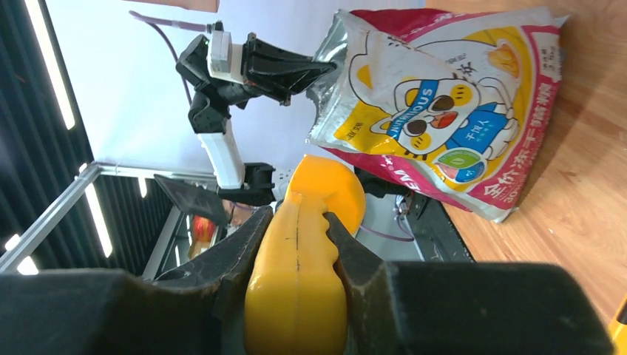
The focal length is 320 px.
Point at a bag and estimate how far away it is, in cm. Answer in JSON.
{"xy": [436, 95], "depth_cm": 31.3}
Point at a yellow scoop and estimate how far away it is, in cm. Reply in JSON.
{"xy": [294, 306], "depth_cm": 6.9}
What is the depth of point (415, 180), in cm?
44.7
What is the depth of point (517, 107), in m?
0.334
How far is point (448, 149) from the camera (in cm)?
36.7
